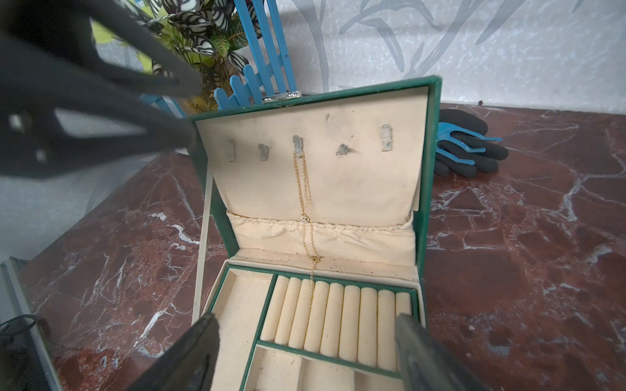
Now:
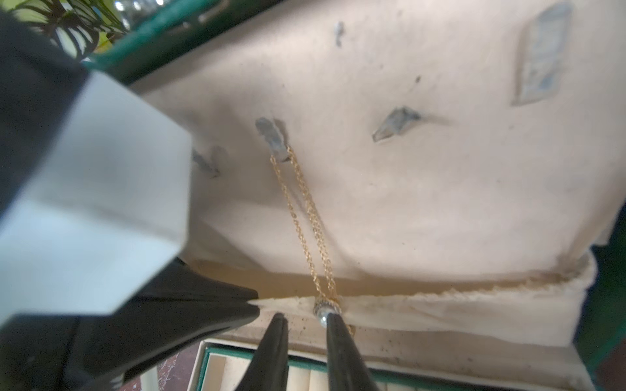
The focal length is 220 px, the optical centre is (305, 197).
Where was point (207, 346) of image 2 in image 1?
[227, 264]
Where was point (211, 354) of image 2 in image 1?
[230, 269]
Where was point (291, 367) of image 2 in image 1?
[280, 275]
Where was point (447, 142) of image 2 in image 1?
[361, 160]
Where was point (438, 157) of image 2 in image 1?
[359, 165]
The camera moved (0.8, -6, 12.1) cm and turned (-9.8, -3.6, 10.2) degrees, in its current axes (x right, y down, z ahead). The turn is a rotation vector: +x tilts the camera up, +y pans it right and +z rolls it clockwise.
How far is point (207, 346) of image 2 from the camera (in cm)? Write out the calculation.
Match in image 1: (227, 264)
Lens distortion: small, but non-square pixels can throw off triangulation
Depth ≈ 17.3 cm
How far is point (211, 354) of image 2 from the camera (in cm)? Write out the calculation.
Match in image 1: (230, 269)
Lens distortion: small, but non-square pixels can throw off triangulation
Depth ≈ 17.0 cm
